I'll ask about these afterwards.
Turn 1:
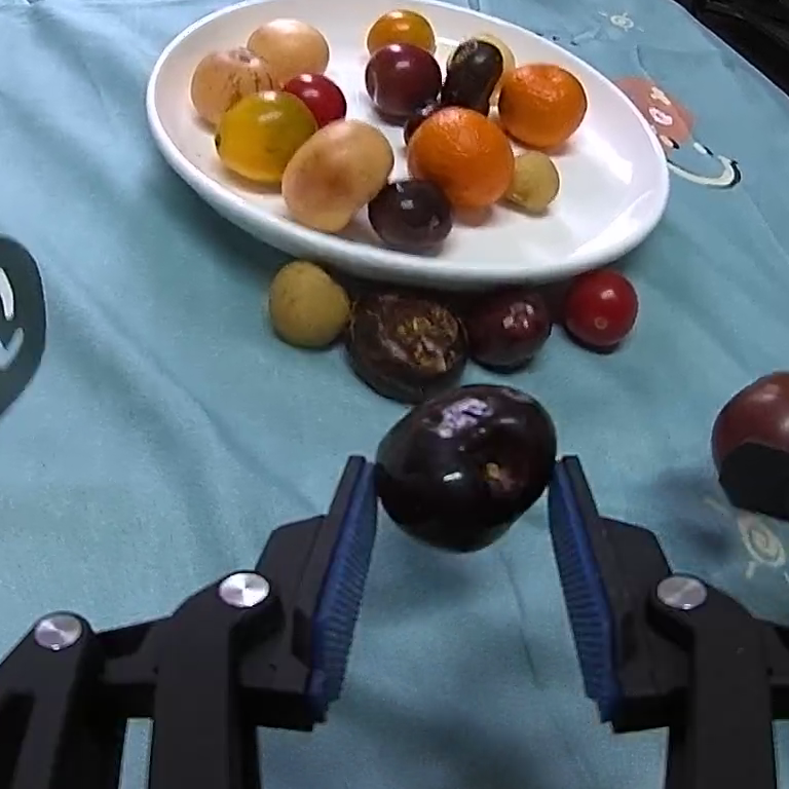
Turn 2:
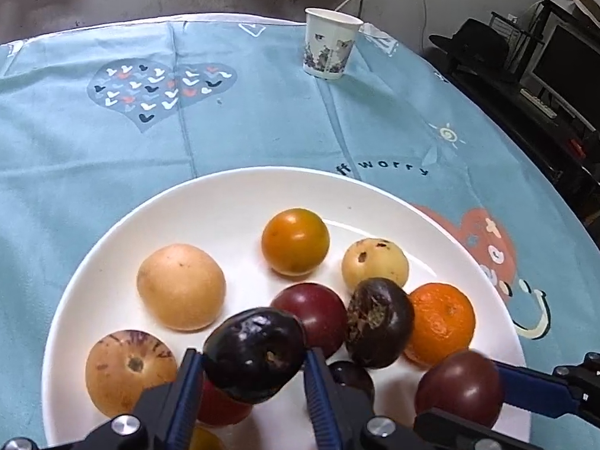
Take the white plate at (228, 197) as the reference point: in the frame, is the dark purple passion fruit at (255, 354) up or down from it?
Down.
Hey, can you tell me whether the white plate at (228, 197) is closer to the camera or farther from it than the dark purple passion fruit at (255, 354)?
Farther.
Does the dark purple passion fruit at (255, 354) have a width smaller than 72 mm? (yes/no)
Yes.
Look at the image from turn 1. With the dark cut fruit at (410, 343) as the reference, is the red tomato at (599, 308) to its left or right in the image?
Right.
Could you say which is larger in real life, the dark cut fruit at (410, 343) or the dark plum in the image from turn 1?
The dark cut fruit.
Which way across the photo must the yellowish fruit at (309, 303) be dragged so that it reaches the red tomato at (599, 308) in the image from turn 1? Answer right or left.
Right.
